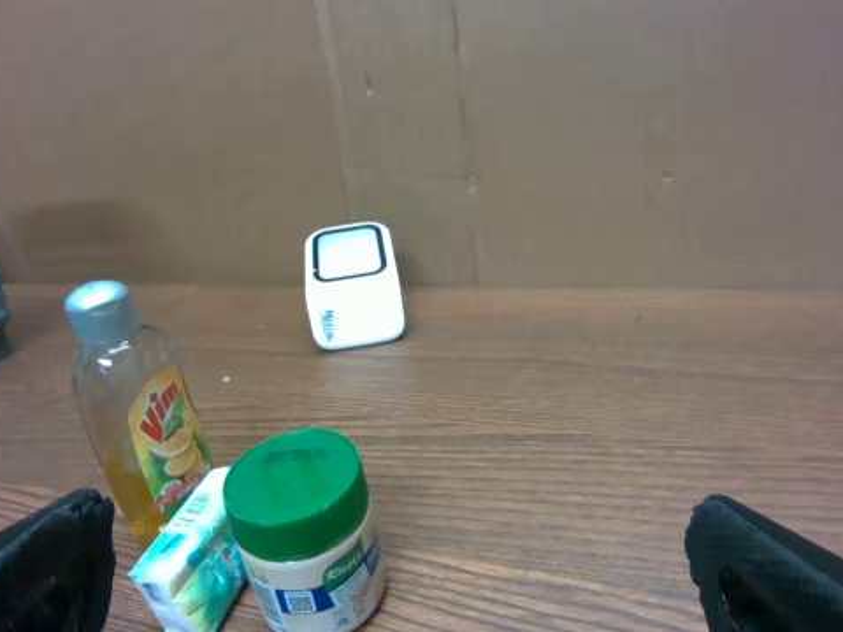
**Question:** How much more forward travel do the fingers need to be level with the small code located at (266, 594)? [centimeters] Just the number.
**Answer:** 11.5

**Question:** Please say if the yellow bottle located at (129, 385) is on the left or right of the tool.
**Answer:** left

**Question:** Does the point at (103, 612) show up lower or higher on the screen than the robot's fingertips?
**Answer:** lower

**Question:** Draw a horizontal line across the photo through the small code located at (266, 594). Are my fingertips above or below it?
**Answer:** above

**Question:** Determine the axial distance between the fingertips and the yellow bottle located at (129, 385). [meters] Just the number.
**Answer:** 0.187

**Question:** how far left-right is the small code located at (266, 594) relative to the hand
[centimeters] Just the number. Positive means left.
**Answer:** 7.2

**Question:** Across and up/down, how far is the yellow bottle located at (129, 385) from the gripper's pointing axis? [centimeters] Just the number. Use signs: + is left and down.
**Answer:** 15.6, 9.0

